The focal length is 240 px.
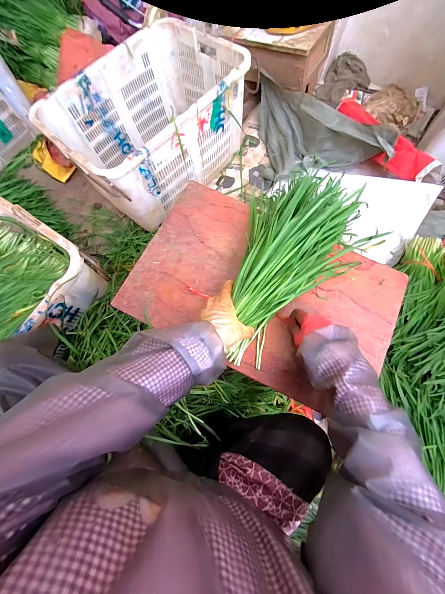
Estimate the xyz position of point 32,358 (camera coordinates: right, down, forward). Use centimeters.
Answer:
(-34.9, 11.4, 43.7)

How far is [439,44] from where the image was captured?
1.092 metres

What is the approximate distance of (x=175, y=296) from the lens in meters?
0.544

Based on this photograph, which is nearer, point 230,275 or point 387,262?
point 230,275

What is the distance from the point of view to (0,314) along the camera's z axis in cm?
67.5

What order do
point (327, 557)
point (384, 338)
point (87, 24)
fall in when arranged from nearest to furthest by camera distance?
point (327, 557)
point (384, 338)
point (87, 24)

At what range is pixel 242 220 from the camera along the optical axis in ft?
1.988

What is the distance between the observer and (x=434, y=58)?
1.127 meters

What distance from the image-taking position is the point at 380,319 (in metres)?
0.542

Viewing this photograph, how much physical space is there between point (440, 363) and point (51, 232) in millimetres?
1091

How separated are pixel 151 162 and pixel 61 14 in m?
1.289

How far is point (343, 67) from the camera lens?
120.4 cm

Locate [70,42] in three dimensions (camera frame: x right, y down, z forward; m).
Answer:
(-0.685, -1.143, 1.071)

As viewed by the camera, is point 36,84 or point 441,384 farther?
point 36,84

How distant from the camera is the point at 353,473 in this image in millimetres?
300

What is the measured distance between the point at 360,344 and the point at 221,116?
895 mm

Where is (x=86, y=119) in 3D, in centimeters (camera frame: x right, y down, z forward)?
(-53.5, -69.9, 93.8)

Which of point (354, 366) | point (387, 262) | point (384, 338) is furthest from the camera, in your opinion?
point (387, 262)

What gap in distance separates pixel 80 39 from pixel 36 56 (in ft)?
1.010

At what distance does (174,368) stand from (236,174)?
0.995 m

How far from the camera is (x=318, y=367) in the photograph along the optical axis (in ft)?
1.287

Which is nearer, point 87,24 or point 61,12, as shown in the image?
point 87,24

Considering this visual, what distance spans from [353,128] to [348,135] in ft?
0.101
